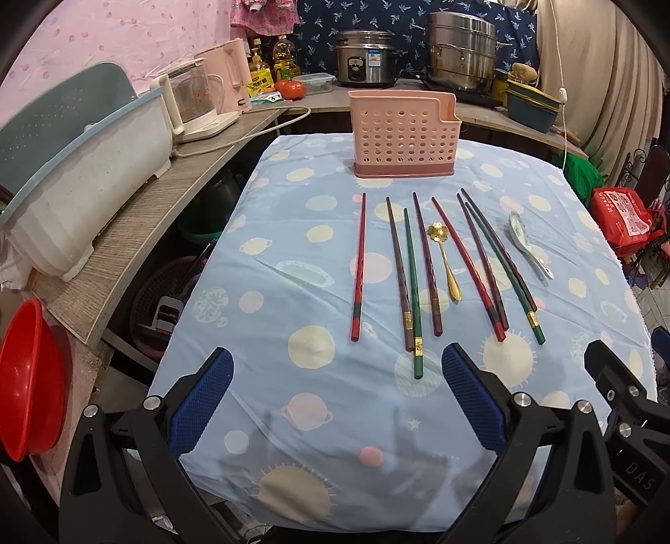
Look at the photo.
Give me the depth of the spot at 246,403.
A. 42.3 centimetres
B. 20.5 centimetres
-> B
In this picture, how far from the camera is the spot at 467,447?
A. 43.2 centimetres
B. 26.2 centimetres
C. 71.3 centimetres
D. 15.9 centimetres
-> D
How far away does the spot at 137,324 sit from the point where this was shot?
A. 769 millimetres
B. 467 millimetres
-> B
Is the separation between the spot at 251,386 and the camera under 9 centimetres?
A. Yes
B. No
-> B
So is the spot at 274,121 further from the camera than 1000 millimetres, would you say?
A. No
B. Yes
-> A
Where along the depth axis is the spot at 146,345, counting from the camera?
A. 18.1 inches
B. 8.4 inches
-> A
